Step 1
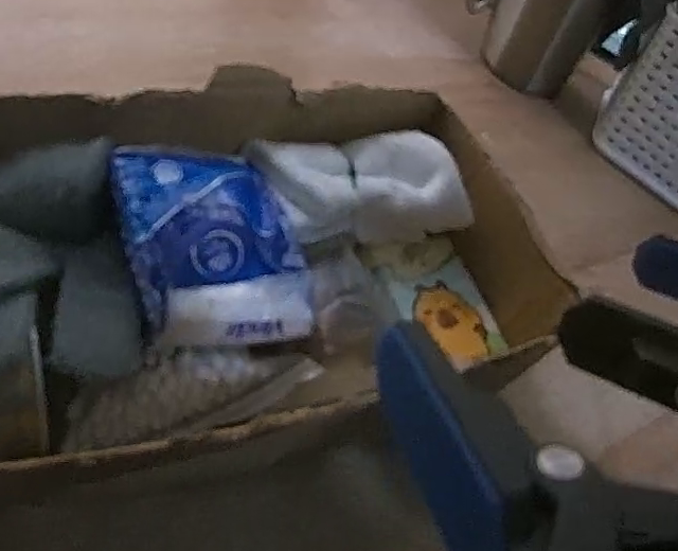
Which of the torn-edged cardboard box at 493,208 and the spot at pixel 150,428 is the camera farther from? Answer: the torn-edged cardboard box at 493,208
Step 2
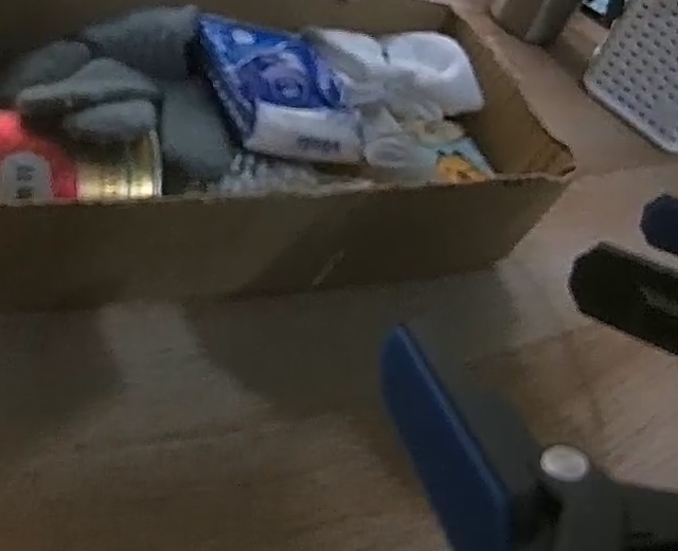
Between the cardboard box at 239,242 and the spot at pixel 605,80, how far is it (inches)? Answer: 15.0 inches
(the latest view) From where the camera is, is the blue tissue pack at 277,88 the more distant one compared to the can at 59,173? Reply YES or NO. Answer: YES
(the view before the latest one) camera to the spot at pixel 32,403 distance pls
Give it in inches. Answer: 5.9 inches
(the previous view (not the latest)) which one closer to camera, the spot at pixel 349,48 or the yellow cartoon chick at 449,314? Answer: the yellow cartoon chick at 449,314
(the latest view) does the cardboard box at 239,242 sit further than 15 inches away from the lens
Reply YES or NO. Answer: NO
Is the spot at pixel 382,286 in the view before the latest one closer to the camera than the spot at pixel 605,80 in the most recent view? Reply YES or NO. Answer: YES
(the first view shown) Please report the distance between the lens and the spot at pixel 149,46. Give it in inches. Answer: 13.5 inches
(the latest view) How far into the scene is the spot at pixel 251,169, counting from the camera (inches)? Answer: 9.1 inches
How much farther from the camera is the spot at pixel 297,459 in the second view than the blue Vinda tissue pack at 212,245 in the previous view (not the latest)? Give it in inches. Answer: 1.2 inches
